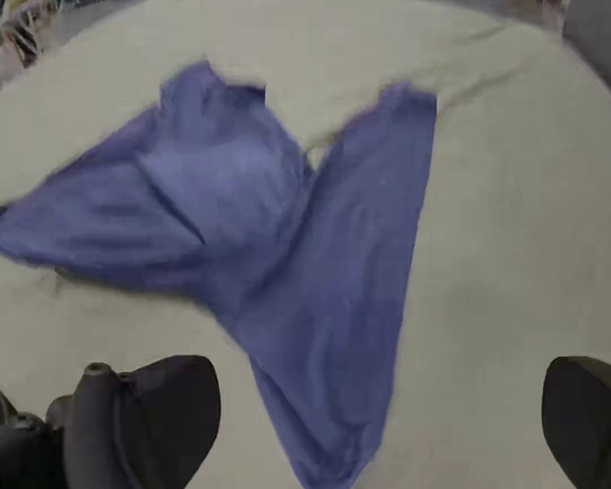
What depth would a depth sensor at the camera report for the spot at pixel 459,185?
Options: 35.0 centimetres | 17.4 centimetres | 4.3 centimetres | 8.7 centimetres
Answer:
35.0 centimetres
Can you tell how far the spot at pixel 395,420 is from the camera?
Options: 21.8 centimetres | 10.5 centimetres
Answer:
21.8 centimetres
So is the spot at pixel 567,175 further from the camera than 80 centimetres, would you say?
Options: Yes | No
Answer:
No
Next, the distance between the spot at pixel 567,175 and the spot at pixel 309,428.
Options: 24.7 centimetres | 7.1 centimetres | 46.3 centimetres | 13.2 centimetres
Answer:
46.3 centimetres
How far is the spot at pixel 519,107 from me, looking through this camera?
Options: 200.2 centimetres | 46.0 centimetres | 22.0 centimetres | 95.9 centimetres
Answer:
46.0 centimetres
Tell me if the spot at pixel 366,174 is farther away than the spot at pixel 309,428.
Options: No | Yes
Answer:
Yes
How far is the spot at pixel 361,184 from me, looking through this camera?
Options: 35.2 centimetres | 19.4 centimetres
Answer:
35.2 centimetres
